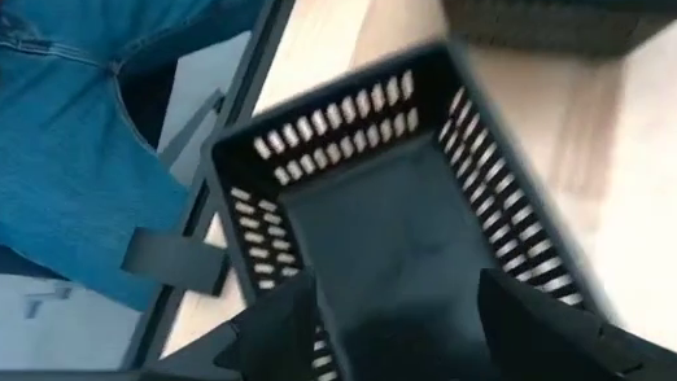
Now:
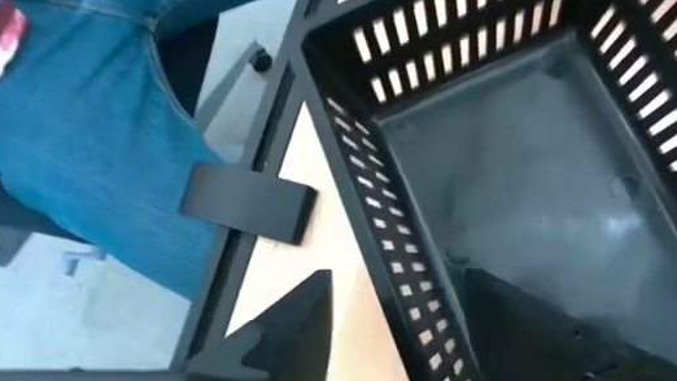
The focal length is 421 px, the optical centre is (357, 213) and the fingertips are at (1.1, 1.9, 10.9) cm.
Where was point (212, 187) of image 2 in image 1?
[149, 249]
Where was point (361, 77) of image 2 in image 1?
[265, 168]
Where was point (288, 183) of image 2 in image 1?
[211, 247]
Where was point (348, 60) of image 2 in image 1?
[251, 158]
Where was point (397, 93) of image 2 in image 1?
[296, 178]
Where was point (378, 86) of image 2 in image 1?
[279, 173]
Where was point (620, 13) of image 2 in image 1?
[452, 126]
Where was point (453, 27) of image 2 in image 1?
[332, 134]
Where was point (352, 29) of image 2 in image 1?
[252, 138]
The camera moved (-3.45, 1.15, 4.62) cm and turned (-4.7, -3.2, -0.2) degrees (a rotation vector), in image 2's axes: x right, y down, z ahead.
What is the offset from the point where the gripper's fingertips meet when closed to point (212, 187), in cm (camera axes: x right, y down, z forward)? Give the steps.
Same point in image 1: (149, 249)
Lens distortion: small
Without the rotation = (149, 249) rotated by (4.7, 3.2, 0.2) degrees = (178, 213)
Disparity in x = 178 - 212 = -34 px
Pixels from centre = 178 - 357 = -179 px
Depth = (focal length * move right - pixels from centre * move ahead) / disparity = (421 * (-3.45) - (-179) * 4.62) / (-34) = (-1452.45 - (-826.98)) / (-34) = -625.47 / (-34) = 18.4 cm
Right of the camera = (x - centre x) * depth / focal length = (212 - 357) * 18.4 / 421 = -6.3 cm
Down from the camera = (y - centre y) * depth / focal length = (187 - 213) * 18.4 / 421 = -1.1 cm
From the fingertips = (right, down, depth) - fingertips = (-6.3, -1.1, 18.4) - (1.1, 1.9, 10.9) = (-7.4, -3.0, 7.5) cm
Between the fingers? no
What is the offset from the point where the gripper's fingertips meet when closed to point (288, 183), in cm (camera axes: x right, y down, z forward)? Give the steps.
Same point in image 1: (211, 247)
Lens distortion: small
Without the rotation = (211, 247) rotated by (4.7, 3.2, 0.2) degrees = (237, 212)
Disparity in x = 237 - 288 = -51 px
Pixels from centre = 237 - 357 = -120 px
Depth = (focal length * move right - pixels from centre * move ahead) / disparity = (421 * (-3.45) - (-120) * 4.62) / (-51) = (-1452.45 - (-554.4)) / (-51) = -898.05 / (-51) = 17.6 cm
Right of the camera = (x - centre x) * depth / focal length = (288 - 357) * 17.6 / 421 = -2.9 cm
Down from the camera = (y - centre y) * depth / focal length = (183 - 213) * 17.6 / 421 = -1.3 cm
From the fingertips = (right, down, depth) - fingertips = (-2.9, -1.3, 17.6) - (1.1, 1.9, 10.9) = (-4.0, -3.2, 6.7) cm
Between the fingers? no
